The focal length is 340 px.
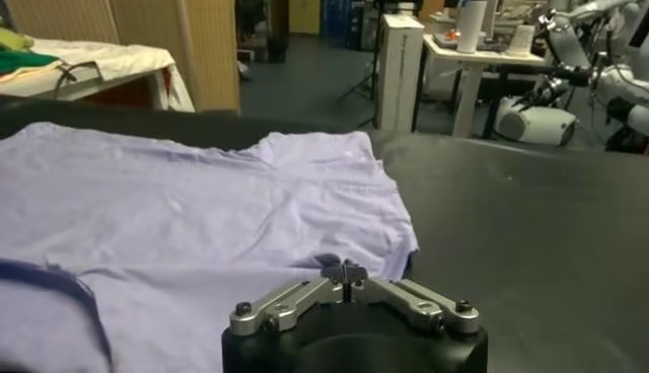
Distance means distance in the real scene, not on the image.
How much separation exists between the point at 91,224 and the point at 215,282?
0.154 metres

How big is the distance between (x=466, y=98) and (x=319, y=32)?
6.646 m

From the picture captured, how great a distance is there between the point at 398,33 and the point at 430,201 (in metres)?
0.897

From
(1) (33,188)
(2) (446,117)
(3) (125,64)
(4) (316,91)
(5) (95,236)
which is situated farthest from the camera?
(4) (316,91)

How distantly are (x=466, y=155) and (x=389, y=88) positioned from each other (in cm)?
77.7

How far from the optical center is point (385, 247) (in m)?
0.301

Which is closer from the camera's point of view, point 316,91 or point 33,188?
point 33,188

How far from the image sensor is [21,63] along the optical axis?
30.48 inches

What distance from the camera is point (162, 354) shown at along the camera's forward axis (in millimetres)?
209

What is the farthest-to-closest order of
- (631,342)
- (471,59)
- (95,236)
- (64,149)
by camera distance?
(471,59) > (64,149) > (95,236) > (631,342)

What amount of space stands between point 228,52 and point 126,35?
0.666 m

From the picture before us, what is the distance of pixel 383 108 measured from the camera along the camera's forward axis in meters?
1.222

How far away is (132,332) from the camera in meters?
0.221

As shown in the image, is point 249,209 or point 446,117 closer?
point 249,209

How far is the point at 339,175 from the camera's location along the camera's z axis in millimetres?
409

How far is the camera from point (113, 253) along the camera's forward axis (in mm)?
284

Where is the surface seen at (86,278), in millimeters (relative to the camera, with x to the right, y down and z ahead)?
(-189, 67, 260)

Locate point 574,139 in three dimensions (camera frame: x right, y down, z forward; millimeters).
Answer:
(1969, -421, 2622)

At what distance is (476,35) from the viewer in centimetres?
115.3

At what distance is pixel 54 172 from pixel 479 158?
21.34 inches

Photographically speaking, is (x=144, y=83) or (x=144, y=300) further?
(x=144, y=83)

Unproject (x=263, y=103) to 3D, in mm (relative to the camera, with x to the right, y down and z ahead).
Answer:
(-611, -851, 3207)

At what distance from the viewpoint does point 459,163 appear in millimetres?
446
